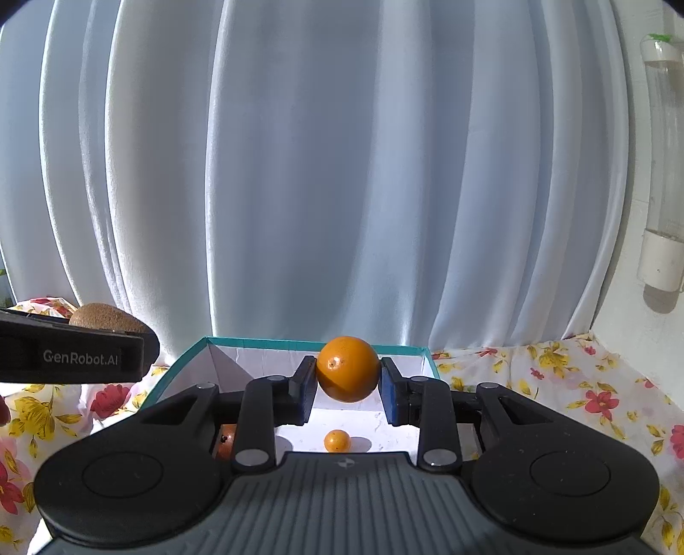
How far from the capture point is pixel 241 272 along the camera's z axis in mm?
420

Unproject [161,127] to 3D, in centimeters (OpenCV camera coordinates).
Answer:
(-24.5, -21.4, 33.3)

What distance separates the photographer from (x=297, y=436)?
14.39 inches

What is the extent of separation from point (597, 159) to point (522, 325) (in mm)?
340

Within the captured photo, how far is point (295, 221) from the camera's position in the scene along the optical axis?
0.412 metres

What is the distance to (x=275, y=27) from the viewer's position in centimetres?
29.4

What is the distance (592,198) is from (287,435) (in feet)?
2.034

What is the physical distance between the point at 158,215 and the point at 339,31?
1.139 feet

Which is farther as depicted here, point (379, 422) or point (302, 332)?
point (302, 332)

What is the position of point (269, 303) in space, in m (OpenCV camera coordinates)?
(-0.110, 0.022, 0.453)

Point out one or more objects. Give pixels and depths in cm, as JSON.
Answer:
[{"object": "round orange citrus", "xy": [347, 375], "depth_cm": 12.1}]

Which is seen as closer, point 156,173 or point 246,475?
point 246,475

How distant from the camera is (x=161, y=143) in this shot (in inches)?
13.46

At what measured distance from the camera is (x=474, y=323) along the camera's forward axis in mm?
507

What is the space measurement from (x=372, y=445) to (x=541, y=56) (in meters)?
0.599

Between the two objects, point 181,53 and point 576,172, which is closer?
point 181,53

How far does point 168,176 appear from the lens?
0.364 metres

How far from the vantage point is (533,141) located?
1.207 ft
